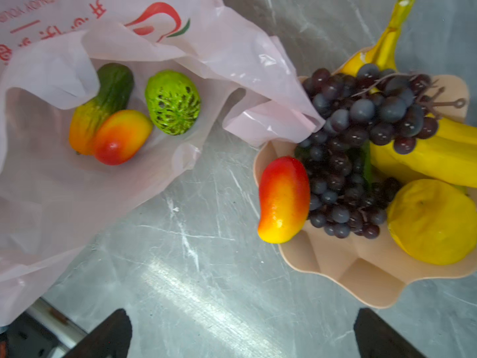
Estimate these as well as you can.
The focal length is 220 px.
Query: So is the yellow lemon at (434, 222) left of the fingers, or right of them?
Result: The yellow lemon at (434, 222)? right.
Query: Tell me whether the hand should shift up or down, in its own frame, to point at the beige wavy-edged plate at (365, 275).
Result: In the gripper's own frame, pointing straight at the beige wavy-edged plate at (365, 275) requires the gripper to move down.
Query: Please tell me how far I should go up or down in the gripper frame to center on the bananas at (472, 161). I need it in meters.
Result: In the gripper's frame, the vertical correction needed to align with the bananas at (472, 161) is 0.024 meters up.
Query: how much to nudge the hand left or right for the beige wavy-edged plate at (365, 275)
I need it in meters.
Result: Roughly 0.129 meters right for the beige wavy-edged plate at (365, 275).
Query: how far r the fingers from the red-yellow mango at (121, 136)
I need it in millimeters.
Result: I estimate 277 millimeters.
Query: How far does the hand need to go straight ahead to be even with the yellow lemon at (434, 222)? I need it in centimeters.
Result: About 10.7 centimeters, forward only.
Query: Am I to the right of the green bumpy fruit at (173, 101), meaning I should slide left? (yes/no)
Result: Yes
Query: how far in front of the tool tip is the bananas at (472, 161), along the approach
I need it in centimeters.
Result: 12.7 centimeters or so.
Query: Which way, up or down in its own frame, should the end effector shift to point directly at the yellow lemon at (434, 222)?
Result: To aim directly at the yellow lemon at (434, 222), the end effector must shift, in its own frame, down.
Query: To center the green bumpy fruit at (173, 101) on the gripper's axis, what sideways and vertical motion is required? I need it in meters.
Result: Aligning the claw with the green bumpy fruit at (173, 101) in the end effector's frame takes 0.089 meters left and 0.062 meters up.
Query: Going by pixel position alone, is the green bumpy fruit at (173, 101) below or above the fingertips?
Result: The green bumpy fruit at (173, 101) appears above the fingertips in the image.
